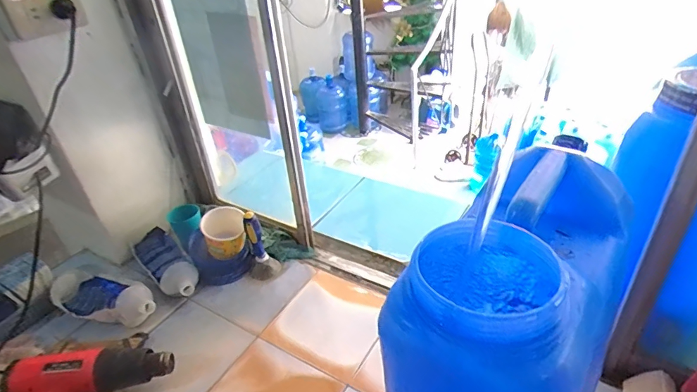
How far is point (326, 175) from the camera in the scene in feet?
3.929

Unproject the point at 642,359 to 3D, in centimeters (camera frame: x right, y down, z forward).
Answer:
(44.2, 24.5, 64.5)

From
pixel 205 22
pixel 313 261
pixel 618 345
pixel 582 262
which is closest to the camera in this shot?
pixel 582 262

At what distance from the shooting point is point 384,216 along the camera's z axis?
49.32 inches

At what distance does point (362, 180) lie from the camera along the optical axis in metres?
1.157

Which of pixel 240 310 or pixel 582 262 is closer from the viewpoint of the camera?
pixel 582 262

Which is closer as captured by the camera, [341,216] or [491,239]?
[491,239]

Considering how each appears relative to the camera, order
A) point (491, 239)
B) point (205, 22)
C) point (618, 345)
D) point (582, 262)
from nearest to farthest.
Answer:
point (491, 239) < point (582, 262) < point (618, 345) < point (205, 22)

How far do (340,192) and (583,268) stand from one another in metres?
0.759

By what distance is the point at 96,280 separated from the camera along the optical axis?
0.920 meters

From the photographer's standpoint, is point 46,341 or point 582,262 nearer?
point 582,262

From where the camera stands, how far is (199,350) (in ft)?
2.552

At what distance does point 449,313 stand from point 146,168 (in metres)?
0.884

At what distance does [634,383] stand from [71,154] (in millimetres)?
1048

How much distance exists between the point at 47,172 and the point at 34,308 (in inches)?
10.86

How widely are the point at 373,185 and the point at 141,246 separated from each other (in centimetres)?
60.2

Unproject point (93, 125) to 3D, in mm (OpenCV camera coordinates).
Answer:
(-513, -141, 864)

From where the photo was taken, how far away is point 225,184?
110.8 centimetres

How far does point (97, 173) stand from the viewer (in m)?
0.907

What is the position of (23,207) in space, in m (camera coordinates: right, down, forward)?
(-1.232, 0.044, 1.626)

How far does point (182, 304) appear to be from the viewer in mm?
884

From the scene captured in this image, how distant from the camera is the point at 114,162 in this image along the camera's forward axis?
3.055 feet

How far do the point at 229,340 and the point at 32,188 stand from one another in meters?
0.465
